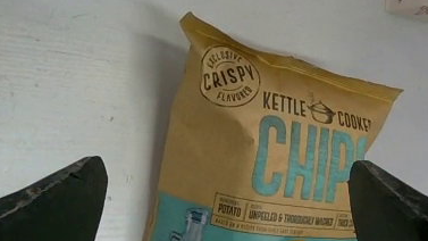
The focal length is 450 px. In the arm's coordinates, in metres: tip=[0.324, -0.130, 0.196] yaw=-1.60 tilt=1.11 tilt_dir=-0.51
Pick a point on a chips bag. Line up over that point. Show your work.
Chips bag: pixel (267, 240)
Spot straight below the gripper: (42, 152)
Error right in the image ≈ 0.120 m
Error up in the image ≈ -0.060 m
Image right, in the arm's axes = (cos(yaw), sin(yaw)) = (cos(-1.60), sin(-1.60)) = (-0.029, -1.000)
Image up, in the arm's axes = (-sin(yaw), cos(yaw)) = (1.000, -0.029)
Move = error right × image right + error up × image up = 0.120 × (-0.029, -1.000) + (-0.060) × (1.000, -0.029) = (-0.063, -0.118) m
Target = tip + move = (0.324, -0.130) + (-0.063, -0.118) = (0.261, -0.248) m
Distance to move = √((-0.063)² + (-0.118)²) = 0.134 m
Lined up to begin with (within 0.02 m)? 0.134 ≥ 0.02, so no
